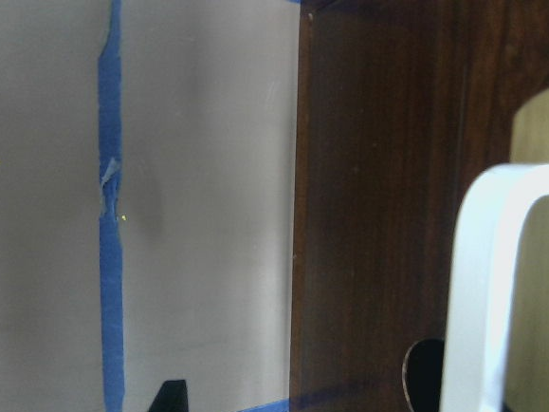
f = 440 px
My camera shows the drawer near (387,190); should I move up or down in this frame to point straight at it?
Answer: up
To reach the white handle near (486,313), how far do I go left or right, up or down, forward or back? (in mm) Use signs: + is right and down and forward.
Answer: 36, -43, -51
Where does the drawer near (387,190) sit laterally compared with the fingertips? (in mm) Count right as positive.
Answer: 31
how far forward along the approach axis is the drawer near (387,190) relative to the finger tips
(in mm)
Answer: 35
